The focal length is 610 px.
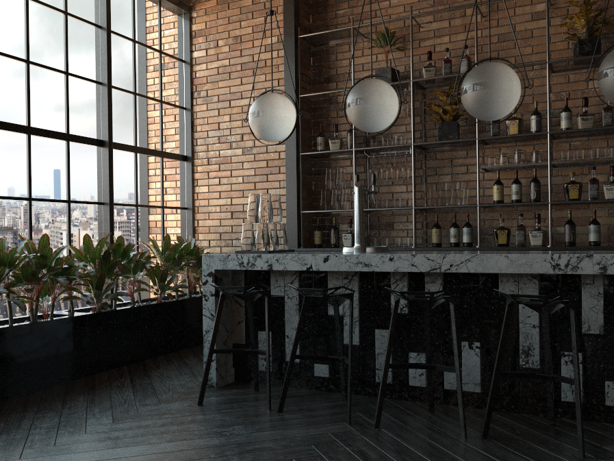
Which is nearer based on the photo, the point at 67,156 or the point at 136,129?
the point at 67,156

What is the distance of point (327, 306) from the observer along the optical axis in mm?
3910

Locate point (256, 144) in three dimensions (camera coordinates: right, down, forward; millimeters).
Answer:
(-514, -867, 6152)

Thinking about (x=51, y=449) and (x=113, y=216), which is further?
(x=113, y=216)

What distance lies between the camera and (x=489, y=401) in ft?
9.93

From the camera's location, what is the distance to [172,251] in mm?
5454

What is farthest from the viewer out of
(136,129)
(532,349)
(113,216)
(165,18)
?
(165,18)

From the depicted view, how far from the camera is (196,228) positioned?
21.3ft

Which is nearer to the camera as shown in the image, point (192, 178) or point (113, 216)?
point (113, 216)

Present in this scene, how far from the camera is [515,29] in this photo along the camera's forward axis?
548 centimetres

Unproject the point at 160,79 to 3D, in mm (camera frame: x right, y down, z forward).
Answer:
(-1487, -1535, 6143)

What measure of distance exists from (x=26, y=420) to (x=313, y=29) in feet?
15.2

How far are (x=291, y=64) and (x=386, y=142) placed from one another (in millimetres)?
1223

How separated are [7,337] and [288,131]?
2282 mm

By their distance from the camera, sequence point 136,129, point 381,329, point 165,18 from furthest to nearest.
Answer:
point 165,18 > point 136,129 > point 381,329

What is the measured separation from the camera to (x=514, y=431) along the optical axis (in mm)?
3104

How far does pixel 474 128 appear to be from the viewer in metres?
5.62

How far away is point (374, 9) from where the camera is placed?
604 centimetres

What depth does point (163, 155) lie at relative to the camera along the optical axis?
6145 millimetres

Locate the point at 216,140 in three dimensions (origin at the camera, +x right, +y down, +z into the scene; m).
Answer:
(-0.95, -0.94, 6.37)

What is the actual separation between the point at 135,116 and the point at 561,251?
4.02 meters

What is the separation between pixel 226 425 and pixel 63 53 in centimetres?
349

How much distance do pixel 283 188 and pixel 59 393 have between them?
2.93 m
